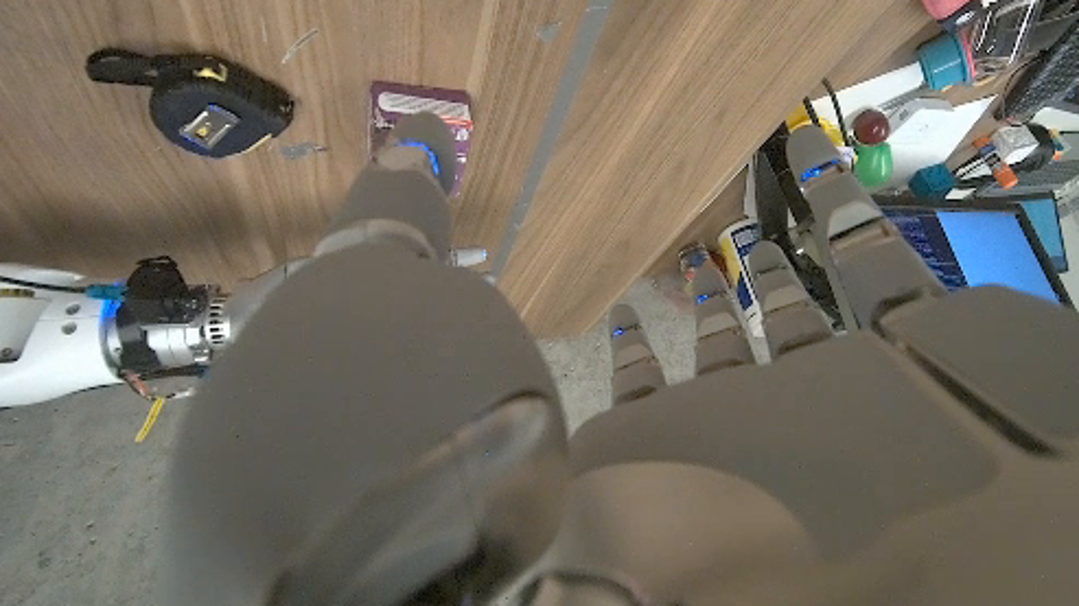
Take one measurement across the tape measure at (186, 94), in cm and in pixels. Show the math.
True span ~ 5.9 cm
Edge pixels: (166, 135), (207, 53)
Span in the image = sqrt((207 - 166)**2 + (135 - 53)**2) = 92 px
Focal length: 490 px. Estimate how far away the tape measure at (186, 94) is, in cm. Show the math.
Depth = focal length * true span / span in the image = 490 * 5.9 / 92 = 31.4 cm
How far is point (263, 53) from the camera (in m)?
0.327
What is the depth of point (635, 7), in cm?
37.0
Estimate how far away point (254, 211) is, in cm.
45.2
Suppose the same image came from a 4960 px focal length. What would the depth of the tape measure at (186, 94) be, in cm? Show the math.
Depth = focal length * true span / span in the image = 4960 * 5.9 / 92 = 318.1 cm
